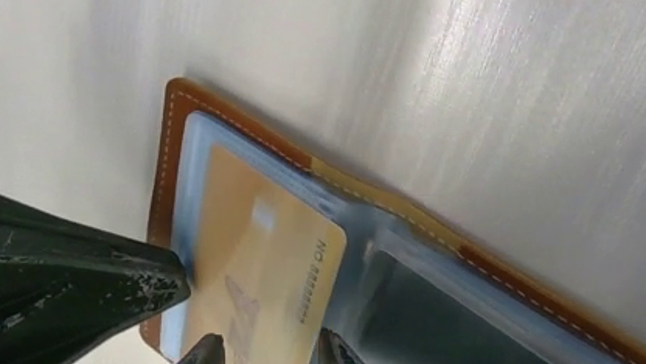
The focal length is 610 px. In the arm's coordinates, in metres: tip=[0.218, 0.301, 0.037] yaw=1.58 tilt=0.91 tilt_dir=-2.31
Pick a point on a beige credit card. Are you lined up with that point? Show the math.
Beige credit card: pixel (267, 254)
Going straight down, the gripper lands at: (315, 327)
Offset right in the image ≈ -0.017 m
Offset up in the image ≈ 0.016 m
Image right, in the arm's axes = (cos(yaw), sin(yaw)) = (cos(1.58), sin(1.58)) = (-0.009, 1.000)
Image up, in the arm's axes = (-sin(yaw), cos(yaw)) = (-1.000, -0.009)
Move = offset right × image right + offset up × image up = -0.017 × (-0.009, 1.000) + 0.016 × (-1.000, -0.009) = (-0.016, -0.017) m
Goal = tip + move = (0.218, 0.301) + (-0.016, -0.017) = (0.202, 0.284) m
Distance to move = √((-0.016)² + (-0.017)²) = 0.023 m
Lined up (within 0.02 m)? 0.023 ≥ 0.02, so no
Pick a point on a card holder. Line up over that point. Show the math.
Card holder: pixel (489, 350)
Going straight down, the gripper lands at: (315, 327)
Offset right in the image ≈ 0.047 m
Offset up in the image ≈ 0.008 m (as if seen from straight overhead; perspective puts the point's pixel below the landing spot)
Image right, in the arm's axes = (cos(yaw), sin(yaw)) = (cos(1.58), sin(1.58)) = (-0.009, 1.000)
Image up, in the arm's axes = (-sin(yaw), cos(yaw)) = (-1.000, -0.009)
Move = offset right × image right + offset up × image up = 0.047 × (-0.009, 1.000) + 0.008 × (-1.000, -0.009) = (-0.008, 0.047) m
Goal = tip + move = (0.218, 0.301) + (-0.008, 0.047) = (0.210, 0.348) m
Distance to move = √((-0.008)² + 0.047²) = 0.048 m
Lined up already (within 0.02 m)? 0.048 ≥ 0.02, so no
